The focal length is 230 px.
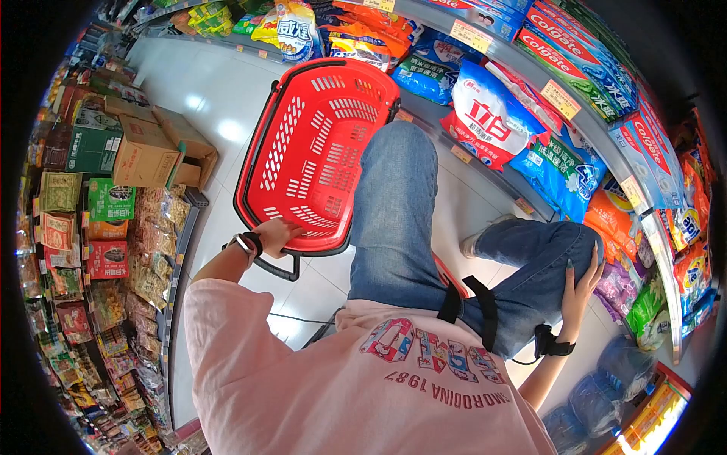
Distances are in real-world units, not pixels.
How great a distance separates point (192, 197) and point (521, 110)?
3.967 ft

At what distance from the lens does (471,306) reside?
38.0cm

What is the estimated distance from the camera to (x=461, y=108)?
0.501m

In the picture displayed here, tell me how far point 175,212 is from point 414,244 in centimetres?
102.3

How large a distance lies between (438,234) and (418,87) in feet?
1.606

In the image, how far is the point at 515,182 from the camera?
1.934 feet

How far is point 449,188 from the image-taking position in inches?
29.37

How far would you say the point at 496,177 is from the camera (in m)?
0.622

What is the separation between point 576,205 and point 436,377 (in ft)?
1.853

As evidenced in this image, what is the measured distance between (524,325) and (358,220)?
14.21 inches

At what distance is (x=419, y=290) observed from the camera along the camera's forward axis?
0.376 metres

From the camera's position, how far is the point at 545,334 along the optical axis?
317 millimetres

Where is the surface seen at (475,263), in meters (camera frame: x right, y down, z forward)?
(0.350, 0.100, 0.744)

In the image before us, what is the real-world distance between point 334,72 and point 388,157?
0.335 metres

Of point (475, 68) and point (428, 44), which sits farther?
point (428, 44)

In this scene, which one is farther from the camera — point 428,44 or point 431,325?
point 428,44

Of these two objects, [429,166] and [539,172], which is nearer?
[429,166]

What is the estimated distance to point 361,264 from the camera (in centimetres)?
39.7

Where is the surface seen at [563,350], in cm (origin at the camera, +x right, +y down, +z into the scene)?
(33.1, 20.3, 26.4)

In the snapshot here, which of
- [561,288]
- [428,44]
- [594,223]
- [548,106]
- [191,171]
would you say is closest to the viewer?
[561,288]

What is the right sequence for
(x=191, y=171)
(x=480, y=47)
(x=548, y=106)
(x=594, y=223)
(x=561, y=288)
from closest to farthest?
(x=480, y=47), (x=561, y=288), (x=548, y=106), (x=594, y=223), (x=191, y=171)

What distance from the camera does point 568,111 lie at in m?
0.232

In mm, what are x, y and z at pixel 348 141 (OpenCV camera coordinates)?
(-83, -308, 735)
